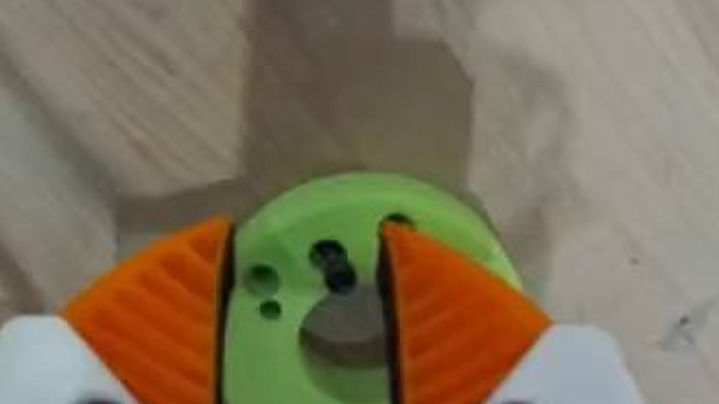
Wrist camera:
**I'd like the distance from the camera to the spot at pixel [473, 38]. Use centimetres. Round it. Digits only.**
21

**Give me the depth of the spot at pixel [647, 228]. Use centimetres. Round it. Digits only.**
24

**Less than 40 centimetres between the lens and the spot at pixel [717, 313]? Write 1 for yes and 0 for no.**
1

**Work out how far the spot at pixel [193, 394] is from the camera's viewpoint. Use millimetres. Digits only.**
128

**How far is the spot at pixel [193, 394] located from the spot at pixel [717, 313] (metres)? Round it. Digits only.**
0.18

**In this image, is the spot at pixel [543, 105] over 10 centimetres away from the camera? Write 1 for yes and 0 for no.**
1

